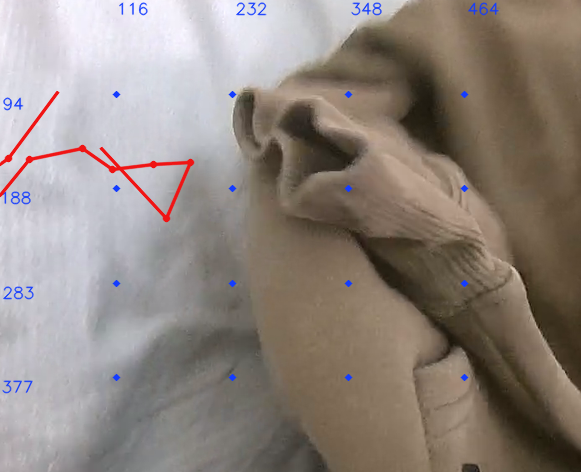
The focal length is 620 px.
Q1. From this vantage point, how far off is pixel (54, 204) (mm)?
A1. 320 mm

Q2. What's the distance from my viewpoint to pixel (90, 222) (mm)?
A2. 325 mm

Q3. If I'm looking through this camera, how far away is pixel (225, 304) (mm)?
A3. 328 mm

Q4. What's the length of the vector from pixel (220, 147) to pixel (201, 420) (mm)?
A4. 170 mm

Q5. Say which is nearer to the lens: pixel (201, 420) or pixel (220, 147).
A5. Pixel (201, 420)

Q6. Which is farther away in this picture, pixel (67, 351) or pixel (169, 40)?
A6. Pixel (169, 40)

